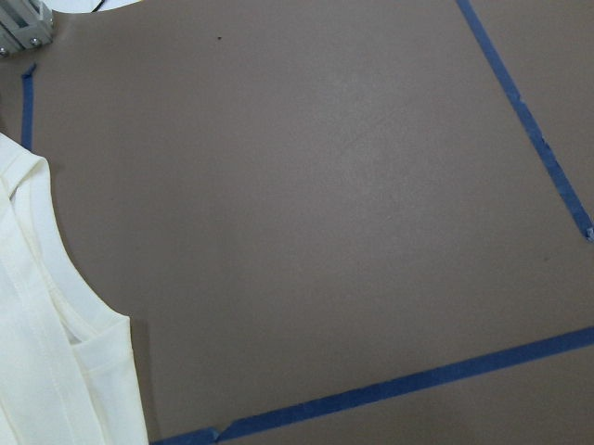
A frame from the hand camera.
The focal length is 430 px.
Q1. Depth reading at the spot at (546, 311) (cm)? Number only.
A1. 27.0

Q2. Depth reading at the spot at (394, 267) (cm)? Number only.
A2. 29.3

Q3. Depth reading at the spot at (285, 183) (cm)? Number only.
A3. 32.9

